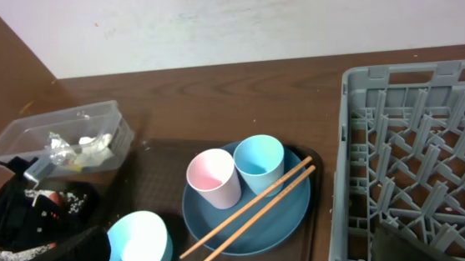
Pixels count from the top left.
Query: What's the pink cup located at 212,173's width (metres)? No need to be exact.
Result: 0.10 m
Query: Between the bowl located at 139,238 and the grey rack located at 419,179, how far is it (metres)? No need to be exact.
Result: 0.44 m
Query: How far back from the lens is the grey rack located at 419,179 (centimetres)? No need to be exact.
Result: 38 cm
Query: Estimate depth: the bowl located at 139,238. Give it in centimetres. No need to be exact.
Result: 46 cm
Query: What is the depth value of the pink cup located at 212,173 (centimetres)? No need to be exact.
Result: 46 cm
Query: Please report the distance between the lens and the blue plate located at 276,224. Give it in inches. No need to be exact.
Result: 16 in
